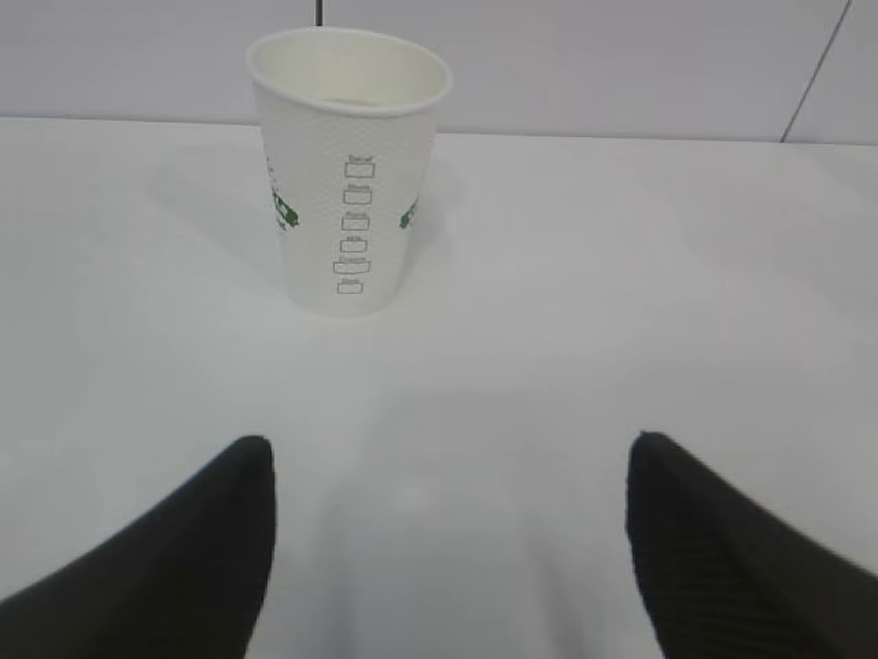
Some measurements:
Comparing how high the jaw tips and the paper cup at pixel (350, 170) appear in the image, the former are lower.
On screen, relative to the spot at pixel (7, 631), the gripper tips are higher.
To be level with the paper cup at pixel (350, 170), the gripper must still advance 17 centimetres.
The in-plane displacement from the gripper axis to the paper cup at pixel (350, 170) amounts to 4 centimetres to the left and 3 centimetres up.
